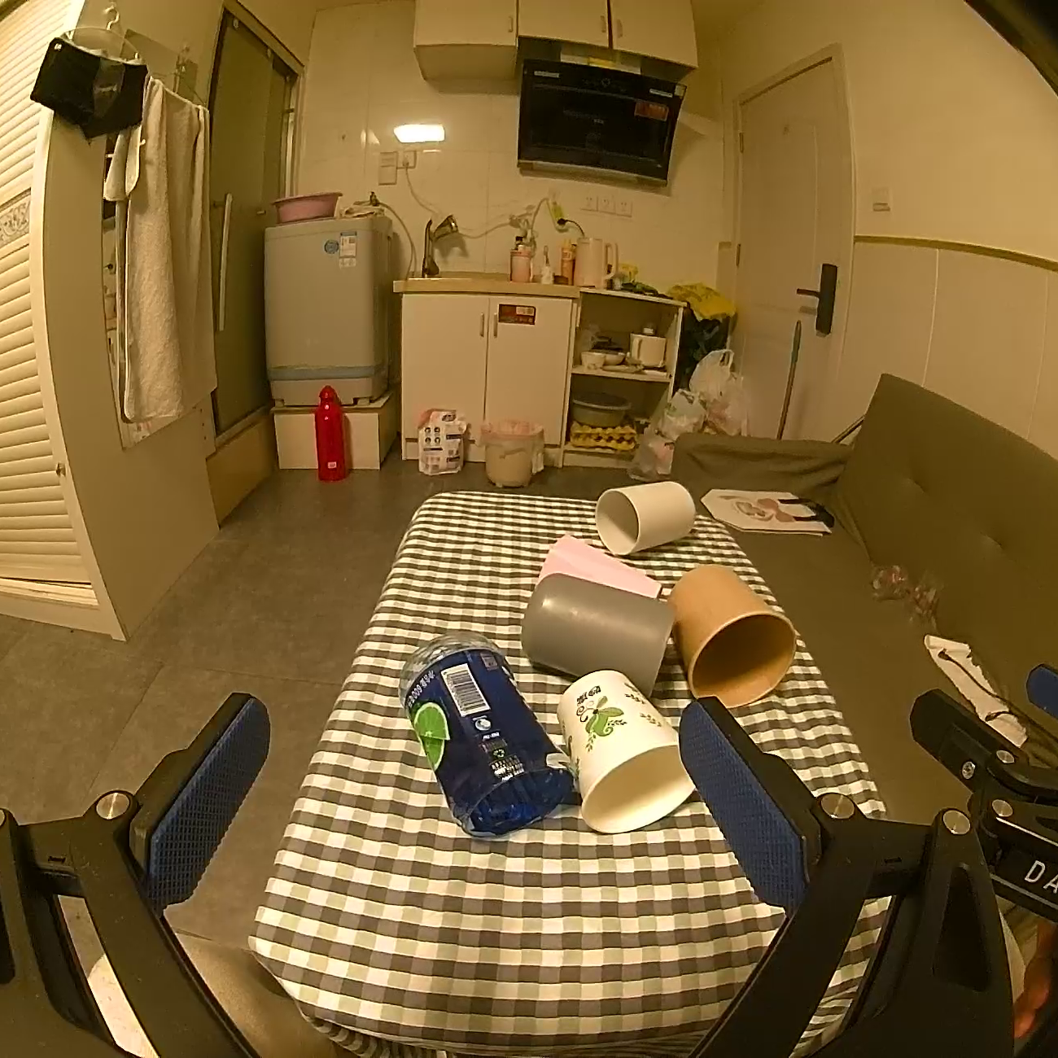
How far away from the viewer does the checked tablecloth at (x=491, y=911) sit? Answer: 8.1 inches.
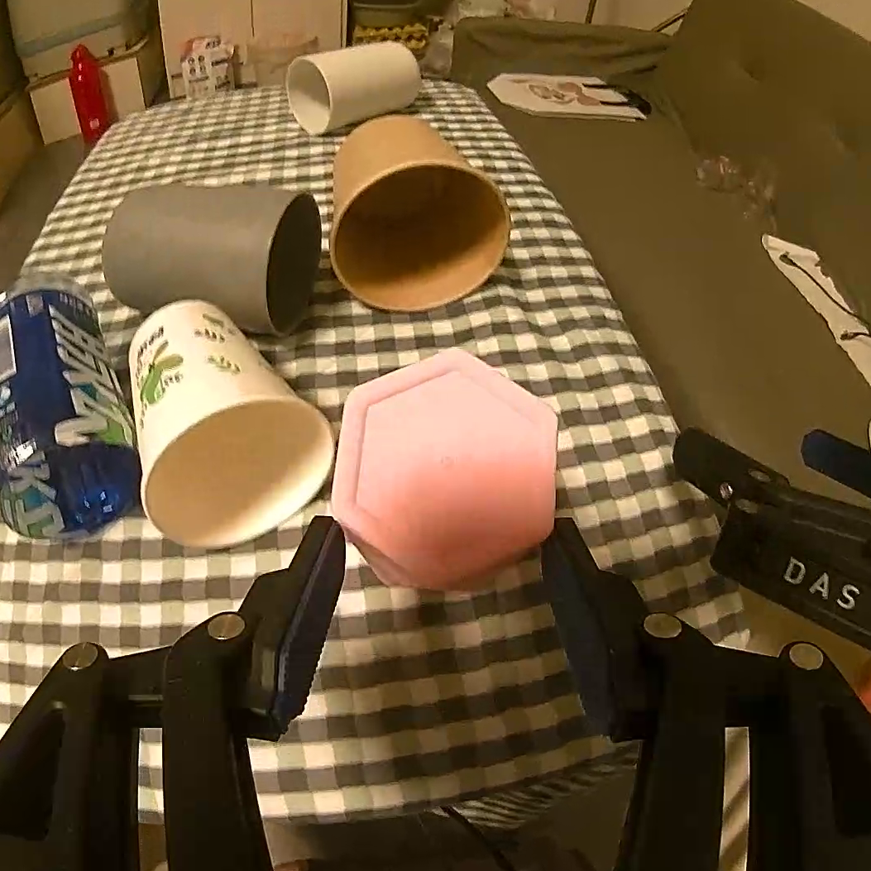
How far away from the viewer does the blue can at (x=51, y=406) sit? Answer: 5.5 inches.
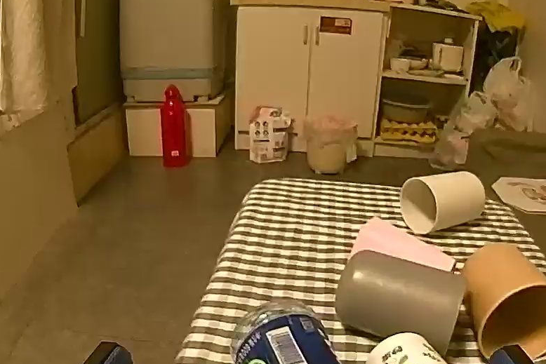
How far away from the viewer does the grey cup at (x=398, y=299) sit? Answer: 12.7 inches.
